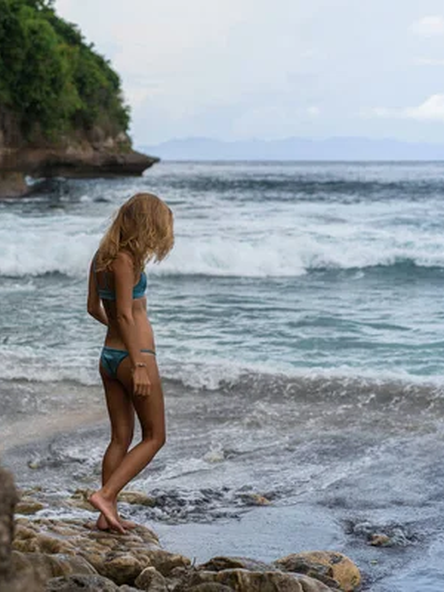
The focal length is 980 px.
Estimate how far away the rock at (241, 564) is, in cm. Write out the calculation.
Endpoints: (200, 565), (271, 564)
Physical size ≈ 29.8 cm
Size in the image = √((271 - 200)² + (565 - 564)²) = 71 px
Depth = focal length × physical size / size in the image = 980 × 29.8 / 71 = 411.3 cm
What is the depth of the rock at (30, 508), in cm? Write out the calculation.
Endpoints: (15, 506), (43, 508)
Physical size ≈ 14.9 cm
Size in the image = √((43 - 15)² + (508 - 506)²) = 28 px
Depth = focal length × physical size / size in the image = 980 × 14.9 / 28 = 521.5 cm
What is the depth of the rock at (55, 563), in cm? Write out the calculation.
Endpoints: (15, 552), (96, 574)
Physical size ≈ 31.9 cm
Size in the image = √((96 - 15)² + (574 - 552)²) = 84 px
Depth = focal length × physical size / size in the image = 980 × 31.9 / 84 = 372.2 cm
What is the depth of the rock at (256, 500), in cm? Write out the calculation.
Endpoints: (240, 499), (270, 499)
Physical size ≈ 17.2 cm
Size in the image = 270 - 240 = 30 px
Depth = focal length × physical size / size in the image = 980 × 17.2 / 30 = 561.9 cm
